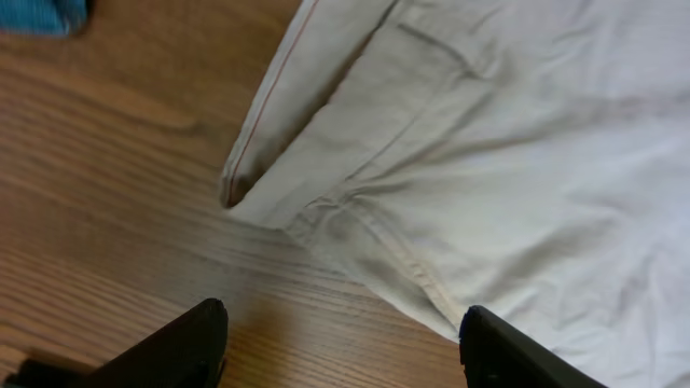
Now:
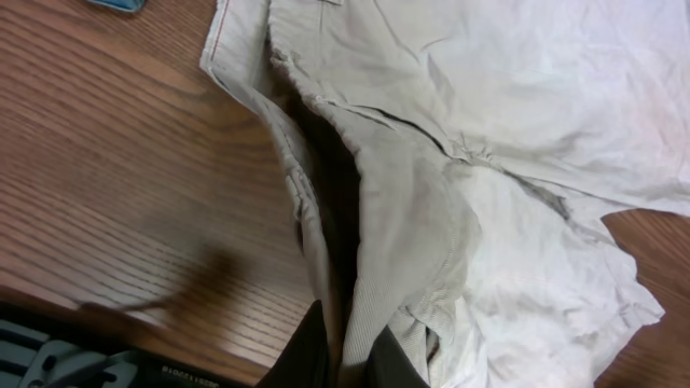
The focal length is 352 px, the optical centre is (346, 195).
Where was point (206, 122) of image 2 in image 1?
[204, 163]
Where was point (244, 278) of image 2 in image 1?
[280, 340]
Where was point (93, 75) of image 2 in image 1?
[60, 122]
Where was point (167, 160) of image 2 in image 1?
[167, 214]
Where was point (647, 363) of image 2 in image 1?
out of view
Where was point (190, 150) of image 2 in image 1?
[191, 200]
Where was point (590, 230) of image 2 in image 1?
out of view
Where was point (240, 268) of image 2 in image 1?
[275, 330]
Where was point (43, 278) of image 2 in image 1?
[74, 342]
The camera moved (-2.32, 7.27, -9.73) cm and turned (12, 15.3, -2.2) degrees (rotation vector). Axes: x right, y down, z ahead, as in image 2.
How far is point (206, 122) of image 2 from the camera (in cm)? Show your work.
Match in image 1: (204, 163)
Lens distortion: small
With the camera's turn undone = (204, 163) rotated by (-12, -15.3, 2.2) degrees = (78, 230)
Disparity in x = 78 - 206 = -128 px
Pixels from centre = 78 - 346 = -268 px
Depth = (focal length * move right - pixels from centre * move ahead) / disparity = (352 * (-2.32) - (-268) * (-9.73)) / (-128) = (-816.64 - 2607.64) / (-128) = -3424.28 / (-128) = 26.8 cm
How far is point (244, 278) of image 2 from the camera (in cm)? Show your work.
Match in image 1: (280, 340)
Lens distortion: small
With the camera's turn undone = (280, 340) rotated by (-12, -15.3, 2.2) degrees = (150, 452)
Disparity in y = 452 - 278 = 174 px
Pixels from centre = 452 - 195 = 257 px
Depth = (focal length * move down - pixels from centre * move ahead) / disparity = (352 * 7.27 - 257 * (-9.73)) / 174 = (2559.04 - (-2500.61)) / 174 = 5059.65 / 174 = 29.1 cm
